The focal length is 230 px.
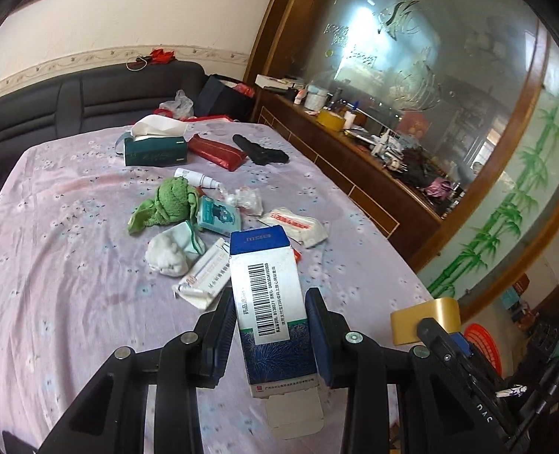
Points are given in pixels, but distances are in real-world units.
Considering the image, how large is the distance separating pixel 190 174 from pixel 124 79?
1.18 m

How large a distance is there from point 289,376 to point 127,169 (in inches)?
18.00

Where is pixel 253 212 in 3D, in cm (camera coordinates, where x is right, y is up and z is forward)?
(-4.8, 2.7, 41.7)

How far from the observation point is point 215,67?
134.2cm

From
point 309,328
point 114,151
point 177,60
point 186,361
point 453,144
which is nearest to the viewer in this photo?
point 186,361

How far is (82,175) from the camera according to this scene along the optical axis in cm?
34.3

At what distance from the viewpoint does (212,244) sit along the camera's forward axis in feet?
1.15

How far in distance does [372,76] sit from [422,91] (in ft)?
0.79

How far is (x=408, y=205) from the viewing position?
630mm

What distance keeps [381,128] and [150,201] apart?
0.86 meters

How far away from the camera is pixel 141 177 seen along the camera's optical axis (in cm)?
39.3

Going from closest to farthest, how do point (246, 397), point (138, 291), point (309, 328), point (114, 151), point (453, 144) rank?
1. point (309, 328)
2. point (246, 397)
3. point (138, 291)
4. point (114, 151)
5. point (453, 144)

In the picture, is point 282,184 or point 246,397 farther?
point 282,184

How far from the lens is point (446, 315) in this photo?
0.463 ft

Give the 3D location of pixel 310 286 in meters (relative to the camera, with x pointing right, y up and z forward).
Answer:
(0.050, -0.093, 0.350)

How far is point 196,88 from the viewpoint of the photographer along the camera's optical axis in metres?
1.17

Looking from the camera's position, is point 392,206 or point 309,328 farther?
point 392,206

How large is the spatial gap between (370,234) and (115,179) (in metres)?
0.57

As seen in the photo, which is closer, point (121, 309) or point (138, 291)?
point (121, 309)

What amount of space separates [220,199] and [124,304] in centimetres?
24.6

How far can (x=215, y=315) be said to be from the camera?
91 millimetres

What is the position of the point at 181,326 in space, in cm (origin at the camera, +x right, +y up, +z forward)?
(-11.9, -12.0, 24.0)

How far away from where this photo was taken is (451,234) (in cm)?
53.6
